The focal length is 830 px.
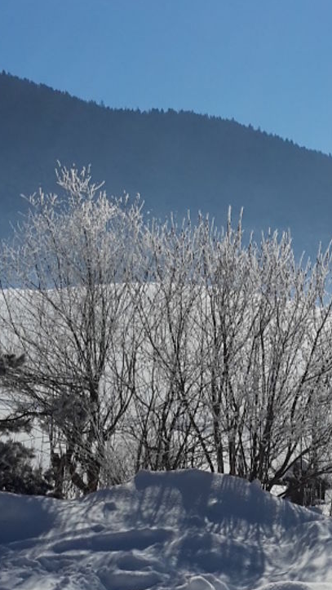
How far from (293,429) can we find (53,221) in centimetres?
613

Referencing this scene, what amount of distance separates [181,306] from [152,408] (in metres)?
1.97

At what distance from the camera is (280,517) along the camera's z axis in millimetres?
10282

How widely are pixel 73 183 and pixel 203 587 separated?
34.0ft

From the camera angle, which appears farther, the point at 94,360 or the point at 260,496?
the point at 94,360

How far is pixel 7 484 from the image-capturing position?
1276cm

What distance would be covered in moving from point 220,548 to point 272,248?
626 centimetres

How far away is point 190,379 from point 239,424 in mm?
1242

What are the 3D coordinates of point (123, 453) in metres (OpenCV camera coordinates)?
(-0.76, 2.87, 14.99)

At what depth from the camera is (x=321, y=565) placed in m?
8.87

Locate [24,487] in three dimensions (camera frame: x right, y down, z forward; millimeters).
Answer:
(-2178, 2984, 12921)

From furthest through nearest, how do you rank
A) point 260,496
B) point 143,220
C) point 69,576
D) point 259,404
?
point 143,220 → point 259,404 → point 260,496 → point 69,576

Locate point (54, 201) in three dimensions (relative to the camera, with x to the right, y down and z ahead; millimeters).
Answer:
(-2144, -1779, 16668)

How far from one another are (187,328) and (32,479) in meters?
3.66

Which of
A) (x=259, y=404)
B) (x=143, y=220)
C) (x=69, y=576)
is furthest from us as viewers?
(x=143, y=220)

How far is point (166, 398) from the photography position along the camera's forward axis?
48.6 ft

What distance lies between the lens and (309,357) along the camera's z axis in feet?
45.0

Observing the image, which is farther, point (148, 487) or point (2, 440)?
point (2, 440)

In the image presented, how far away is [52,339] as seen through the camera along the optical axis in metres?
15.7

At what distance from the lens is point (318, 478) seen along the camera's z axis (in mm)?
14377

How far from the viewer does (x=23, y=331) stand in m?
16.2

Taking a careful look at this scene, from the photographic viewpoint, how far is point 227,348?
45.6ft

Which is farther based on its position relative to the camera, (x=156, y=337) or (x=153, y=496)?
(x=156, y=337)
